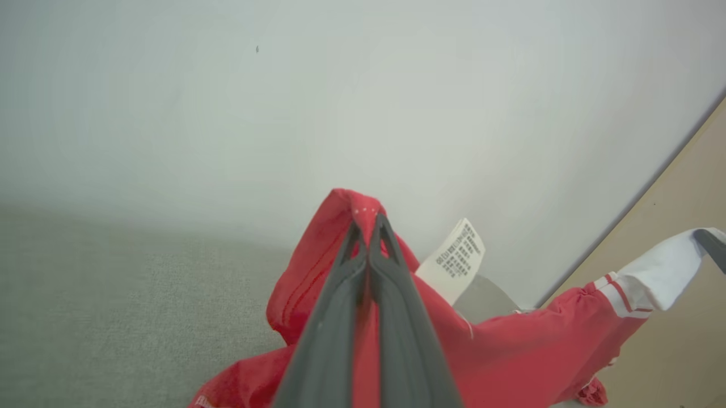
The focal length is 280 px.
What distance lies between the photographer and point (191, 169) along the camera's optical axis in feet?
1.449

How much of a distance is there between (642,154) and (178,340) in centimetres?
140.1

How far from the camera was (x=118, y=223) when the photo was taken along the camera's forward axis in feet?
1.431

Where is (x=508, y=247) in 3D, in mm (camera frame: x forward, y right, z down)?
(969, 512, 113)

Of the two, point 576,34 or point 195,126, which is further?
point 576,34

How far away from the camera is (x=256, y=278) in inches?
13.60

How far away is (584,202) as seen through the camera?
1.009 metres

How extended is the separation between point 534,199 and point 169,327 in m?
0.977

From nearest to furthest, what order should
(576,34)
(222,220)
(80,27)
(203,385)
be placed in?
(203,385), (80,27), (222,220), (576,34)

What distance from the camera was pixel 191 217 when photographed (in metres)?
0.480

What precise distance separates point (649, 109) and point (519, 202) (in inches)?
21.67

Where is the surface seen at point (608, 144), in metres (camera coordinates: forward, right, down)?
(0.876, 0.807, -0.237)

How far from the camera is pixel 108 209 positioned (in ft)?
1.375

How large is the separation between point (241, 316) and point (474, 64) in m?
0.602

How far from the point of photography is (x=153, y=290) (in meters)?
0.263

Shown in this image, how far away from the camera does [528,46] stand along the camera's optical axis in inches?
22.42

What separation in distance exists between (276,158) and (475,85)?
43.6 centimetres

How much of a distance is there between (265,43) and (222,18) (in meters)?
0.061

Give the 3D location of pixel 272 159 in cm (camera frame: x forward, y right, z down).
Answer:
(48.7, -16.4, -10.2)

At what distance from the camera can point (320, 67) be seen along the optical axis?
442 millimetres

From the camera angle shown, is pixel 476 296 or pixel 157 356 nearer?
pixel 157 356

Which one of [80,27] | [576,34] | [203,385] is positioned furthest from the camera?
[576,34]

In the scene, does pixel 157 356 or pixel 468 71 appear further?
pixel 468 71
